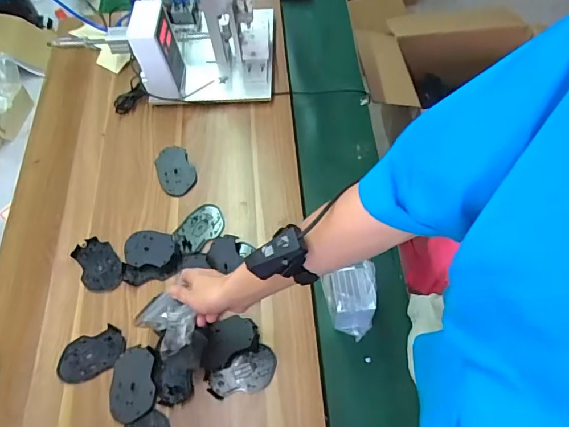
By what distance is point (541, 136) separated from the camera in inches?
11.20

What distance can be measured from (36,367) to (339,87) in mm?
849

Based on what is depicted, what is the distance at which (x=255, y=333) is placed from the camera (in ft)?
2.433

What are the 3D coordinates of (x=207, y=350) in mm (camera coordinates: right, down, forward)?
(-125, 223, 720)

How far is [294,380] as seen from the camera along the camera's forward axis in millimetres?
729

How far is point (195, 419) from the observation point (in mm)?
699

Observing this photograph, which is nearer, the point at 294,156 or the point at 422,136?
the point at 422,136

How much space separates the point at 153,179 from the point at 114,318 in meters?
0.290

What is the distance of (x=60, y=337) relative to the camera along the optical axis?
0.784 meters

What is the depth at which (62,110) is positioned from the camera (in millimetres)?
1018

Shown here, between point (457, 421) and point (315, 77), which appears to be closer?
point (457, 421)

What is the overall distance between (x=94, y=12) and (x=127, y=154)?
538 millimetres

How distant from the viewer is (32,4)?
1.204 metres

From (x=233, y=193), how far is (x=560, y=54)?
67.4 centimetres

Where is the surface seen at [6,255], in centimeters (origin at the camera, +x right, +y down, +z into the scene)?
(-54.9, 8.4, 87.5)

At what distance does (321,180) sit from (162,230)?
13.16 inches

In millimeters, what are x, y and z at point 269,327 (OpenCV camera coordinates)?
(-25, 194, 752)

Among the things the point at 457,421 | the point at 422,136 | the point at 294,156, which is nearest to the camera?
the point at 422,136

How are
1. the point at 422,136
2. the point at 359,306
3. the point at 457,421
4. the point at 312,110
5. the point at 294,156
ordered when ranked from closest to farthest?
the point at 422,136
the point at 457,421
the point at 359,306
the point at 294,156
the point at 312,110

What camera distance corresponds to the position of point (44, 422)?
2.310ft

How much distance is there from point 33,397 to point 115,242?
29.4cm

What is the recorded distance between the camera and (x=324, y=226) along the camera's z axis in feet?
1.581

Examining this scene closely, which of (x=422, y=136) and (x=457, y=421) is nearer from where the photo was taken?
(x=422, y=136)
